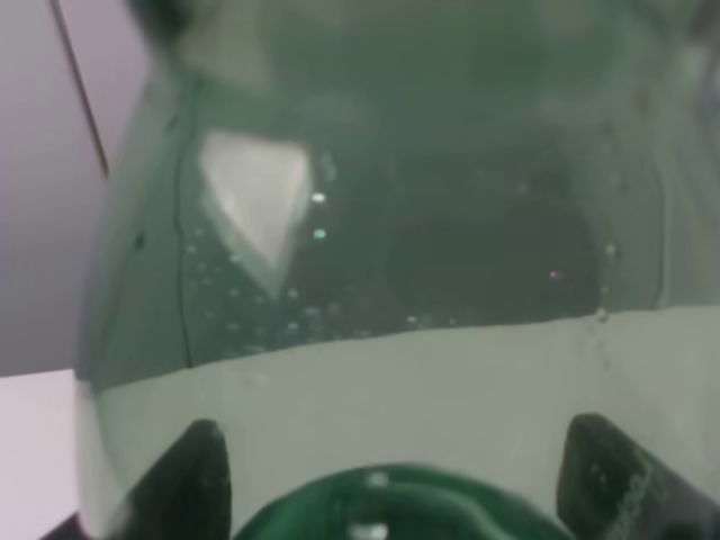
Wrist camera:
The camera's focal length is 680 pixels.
the point at x=52, y=451 depth value (inches) = 10
